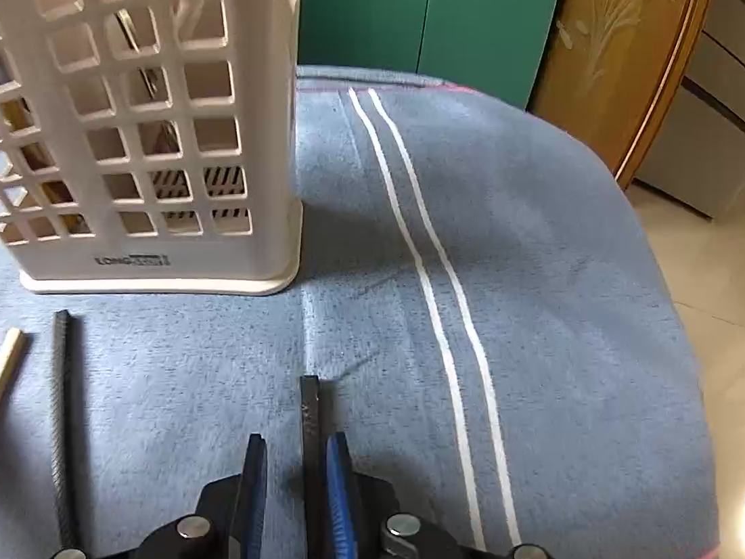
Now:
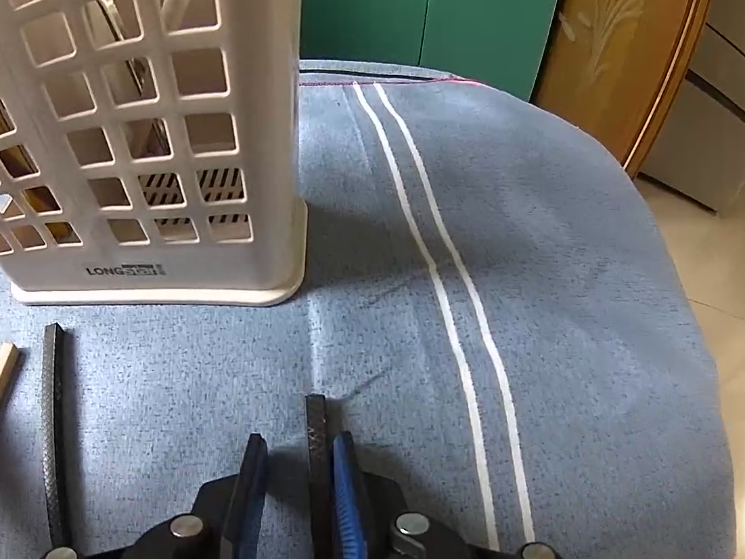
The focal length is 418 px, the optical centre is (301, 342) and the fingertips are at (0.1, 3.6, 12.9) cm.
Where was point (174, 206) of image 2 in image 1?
[181, 200]
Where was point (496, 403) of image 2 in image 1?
[477, 386]
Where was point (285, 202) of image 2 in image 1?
[283, 200]
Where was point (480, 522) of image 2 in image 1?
[462, 497]
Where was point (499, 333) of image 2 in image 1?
[480, 322]
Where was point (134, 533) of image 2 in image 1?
[136, 504]
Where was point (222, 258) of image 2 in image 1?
[223, 250]
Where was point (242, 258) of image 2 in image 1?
[242, 250]
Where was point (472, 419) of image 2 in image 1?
[454, 401]
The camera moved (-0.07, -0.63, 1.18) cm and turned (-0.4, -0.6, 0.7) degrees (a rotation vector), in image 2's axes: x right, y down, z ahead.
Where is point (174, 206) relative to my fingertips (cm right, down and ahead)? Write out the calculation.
In image 1: (181, 200)
Lens distortion: small
Corrected for the turn = (181, 200) rotated by (0.4, 0.6, -0.7) degrees = (184, 199)
Shift in x = 184 - 174 = 10 px
Pixels from centre = 184 - 301 = -117 px
Depth = (focal length * move right - pixels from centre * move ahead) / shift = (418 * (-0.07) - (-117) * 1.18) / 10 = (-29.26 - (-138.06)) / 10 = 108.8 / 10 = 10.9 cm
Right of the camera ≈ -3.5 cm
Down from the camera ≈ -3.8 cm
From the fingertips = (right, down, depth) - fingertips = (-3.5, -3.8, 10.9) - (0.1, 3.6, 12.9) = (-3.6, -7.4, -2.0) cm
If I closed now, would that point be between the fingertips? no
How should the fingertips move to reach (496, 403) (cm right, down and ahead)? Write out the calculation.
In image 1: (477, 386)
Lens distortion: too large to triangulate
Estimated depth ≈ 13.6 cm
Right of the camera ≈ 7.0 cm
Down from the camera ≈ 2.1 cm
From the fingertips = (right, down, depth) - fingertips = (7.0, 2.1, 13.6) - (0.1, 3.6, 12.9) = (6.9, -1.5, 0.7) cm
If I closed now, would that point be between the fingertips? no
